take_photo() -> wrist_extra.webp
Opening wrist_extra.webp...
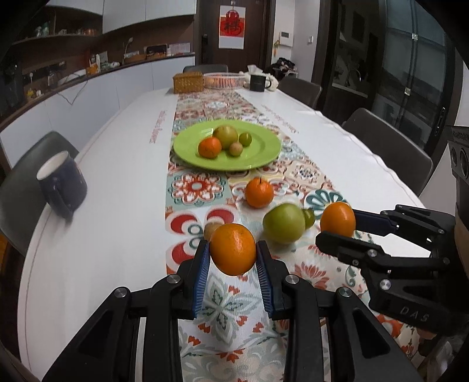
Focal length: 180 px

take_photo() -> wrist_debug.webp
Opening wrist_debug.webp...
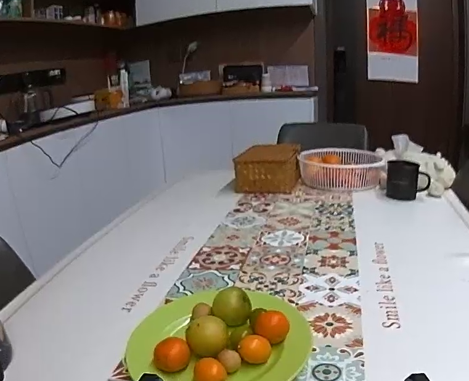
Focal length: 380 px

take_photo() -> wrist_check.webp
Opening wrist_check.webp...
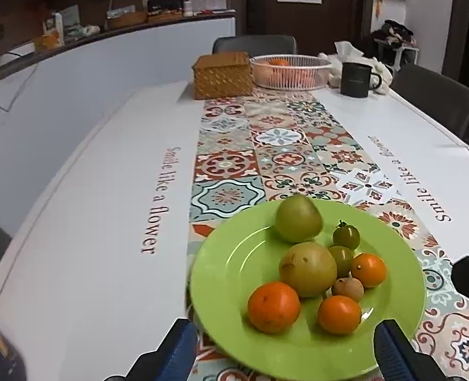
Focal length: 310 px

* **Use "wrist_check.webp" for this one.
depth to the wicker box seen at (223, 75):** 31 in.
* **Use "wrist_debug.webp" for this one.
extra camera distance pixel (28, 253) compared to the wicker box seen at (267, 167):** 7 in.
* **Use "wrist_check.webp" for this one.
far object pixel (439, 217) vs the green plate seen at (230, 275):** Pixel (439, 217).
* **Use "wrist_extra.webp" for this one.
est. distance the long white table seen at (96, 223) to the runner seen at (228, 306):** 9 in.
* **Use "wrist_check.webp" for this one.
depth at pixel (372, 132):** 23 in.
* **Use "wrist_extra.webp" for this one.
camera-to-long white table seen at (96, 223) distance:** 8 in.
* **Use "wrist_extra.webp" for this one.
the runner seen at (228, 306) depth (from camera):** 6 in.
